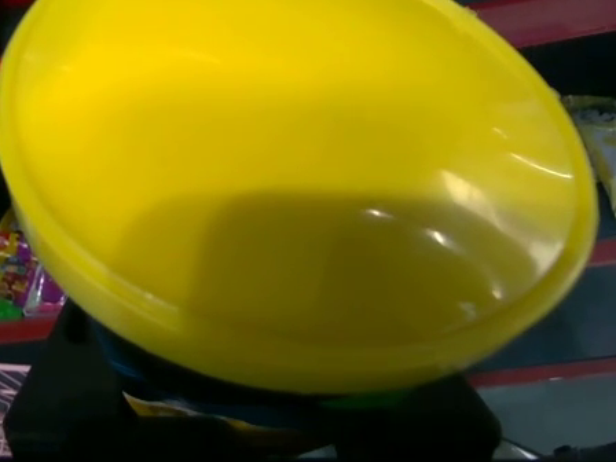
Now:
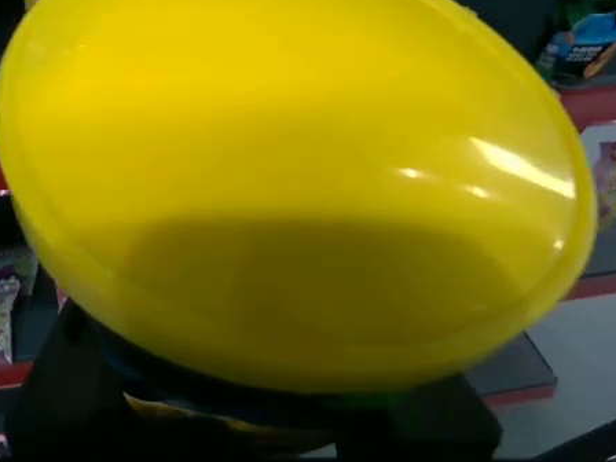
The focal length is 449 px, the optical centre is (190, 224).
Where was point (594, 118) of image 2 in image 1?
out of view
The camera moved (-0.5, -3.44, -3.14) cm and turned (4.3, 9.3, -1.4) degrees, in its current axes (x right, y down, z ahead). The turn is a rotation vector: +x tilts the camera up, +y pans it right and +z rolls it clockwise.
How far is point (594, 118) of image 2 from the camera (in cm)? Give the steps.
In image 1: out of view, so can't triangulate
Depth ≈ 44.4 cm
